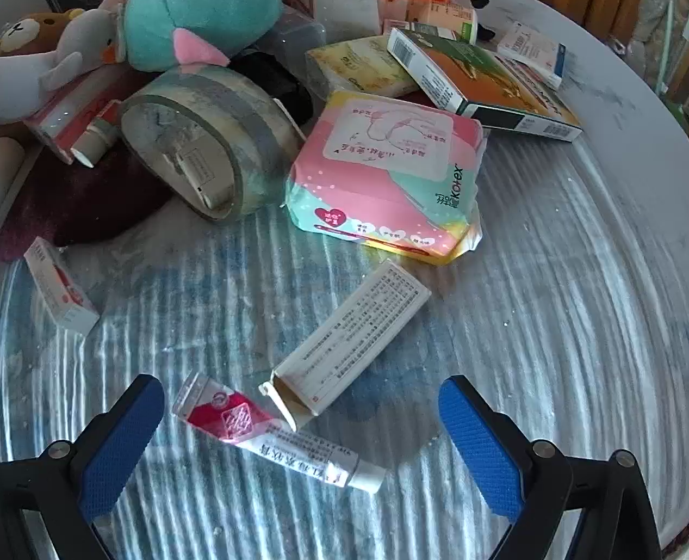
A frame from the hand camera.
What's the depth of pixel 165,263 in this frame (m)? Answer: About 0.163 m
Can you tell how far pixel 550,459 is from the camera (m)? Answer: About 0.064 m
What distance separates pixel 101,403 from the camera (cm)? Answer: About 13.1 cm
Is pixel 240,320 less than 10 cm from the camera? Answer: No
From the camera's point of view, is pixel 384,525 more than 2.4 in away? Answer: Yes
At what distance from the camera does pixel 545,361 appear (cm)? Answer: About 14.5 cm
